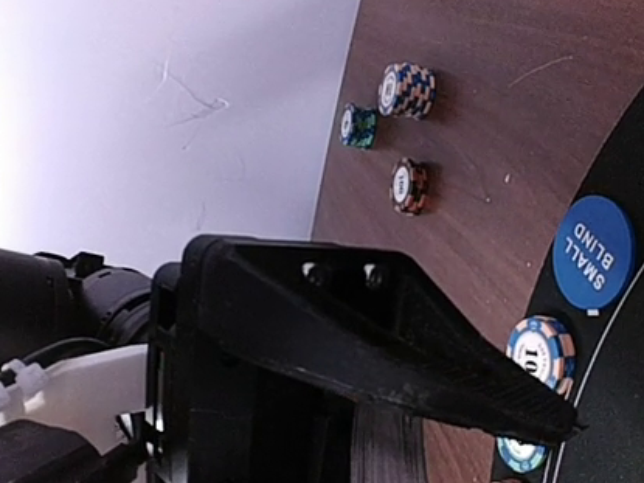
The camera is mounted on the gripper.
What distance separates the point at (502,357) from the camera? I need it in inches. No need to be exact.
4 in.
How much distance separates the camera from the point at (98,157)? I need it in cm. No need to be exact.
65 cm.
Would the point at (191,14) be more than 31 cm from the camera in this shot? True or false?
True.
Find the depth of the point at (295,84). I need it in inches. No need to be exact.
26 in.
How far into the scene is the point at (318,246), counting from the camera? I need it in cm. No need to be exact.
13 cm.
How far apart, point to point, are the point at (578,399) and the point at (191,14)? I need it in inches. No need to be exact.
23 in.
